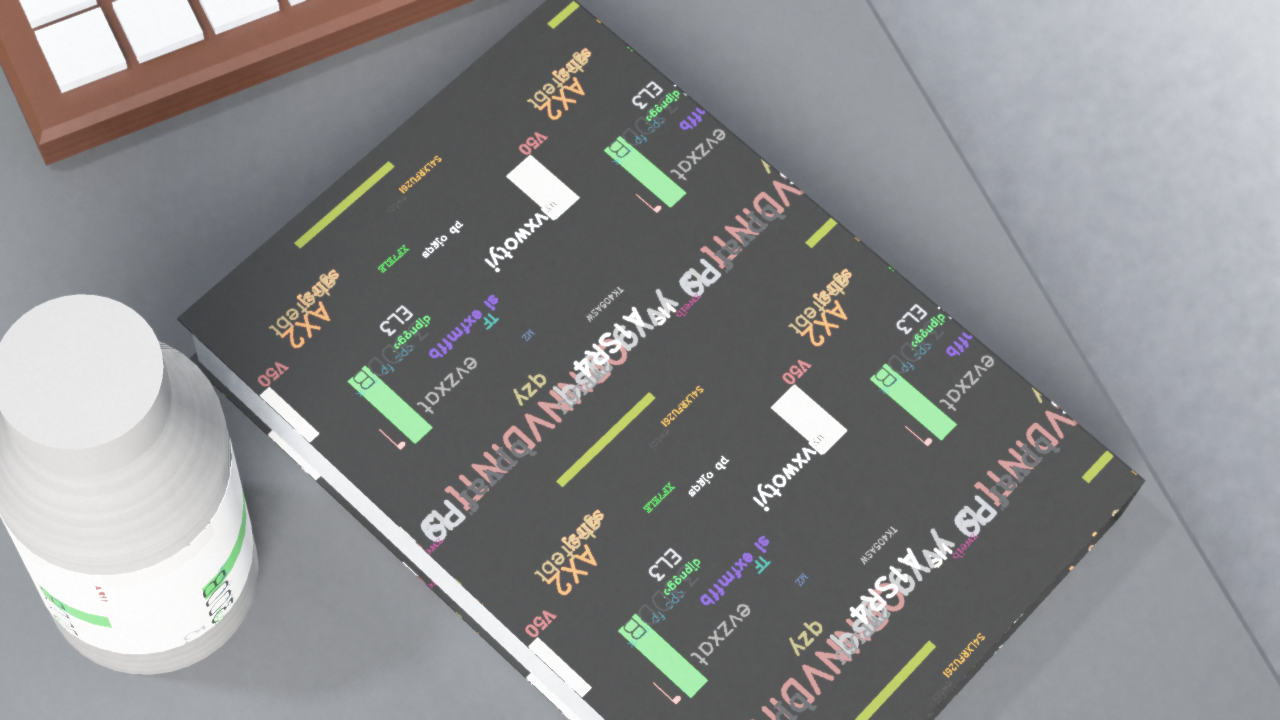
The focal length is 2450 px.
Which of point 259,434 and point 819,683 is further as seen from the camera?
point 259,434

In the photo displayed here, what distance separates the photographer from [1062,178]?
3.761 feet

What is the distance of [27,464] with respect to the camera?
1.456ft

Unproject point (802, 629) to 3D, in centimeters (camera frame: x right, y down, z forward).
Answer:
(3.4, 5.6, 51.2)

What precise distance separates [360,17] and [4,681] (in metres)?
0.174

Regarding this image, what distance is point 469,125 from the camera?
0.556 metres

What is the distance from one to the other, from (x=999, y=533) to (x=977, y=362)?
4.0cm

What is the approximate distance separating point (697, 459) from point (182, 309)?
0.126 meters

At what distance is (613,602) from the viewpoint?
0.512 metres

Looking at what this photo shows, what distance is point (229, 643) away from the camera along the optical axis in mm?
527

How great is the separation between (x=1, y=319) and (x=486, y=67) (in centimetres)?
12.4

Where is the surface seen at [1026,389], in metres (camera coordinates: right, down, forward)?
(0.085, 0.006, 0.538)

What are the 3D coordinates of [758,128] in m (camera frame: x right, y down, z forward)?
(0.028, -0.056, 0.587)

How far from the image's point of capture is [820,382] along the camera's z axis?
536 mm

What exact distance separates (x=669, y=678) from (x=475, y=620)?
50mm

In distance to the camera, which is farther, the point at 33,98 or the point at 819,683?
the point at 33,98

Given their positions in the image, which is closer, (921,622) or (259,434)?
(921,622)

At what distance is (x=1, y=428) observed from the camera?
1.475 ft

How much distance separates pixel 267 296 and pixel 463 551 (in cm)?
7.3

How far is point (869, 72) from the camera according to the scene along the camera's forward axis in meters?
0.596

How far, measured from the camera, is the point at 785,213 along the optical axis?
0.552 m
